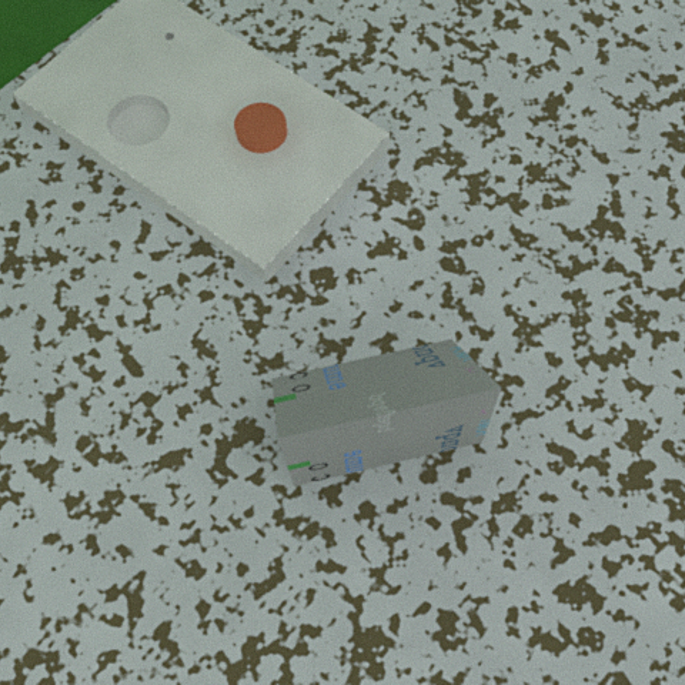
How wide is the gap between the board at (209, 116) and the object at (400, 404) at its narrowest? 6 centimetres
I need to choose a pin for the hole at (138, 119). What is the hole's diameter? 3 centimetres
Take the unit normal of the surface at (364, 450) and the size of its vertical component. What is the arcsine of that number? 0 deg
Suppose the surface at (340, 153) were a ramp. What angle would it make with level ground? 0 deg
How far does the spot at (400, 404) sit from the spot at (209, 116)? 23 centimetres
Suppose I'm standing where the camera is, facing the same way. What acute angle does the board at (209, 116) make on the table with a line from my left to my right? 38 deg
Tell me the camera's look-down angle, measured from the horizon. 66 deg
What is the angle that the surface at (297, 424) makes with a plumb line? 37 deg
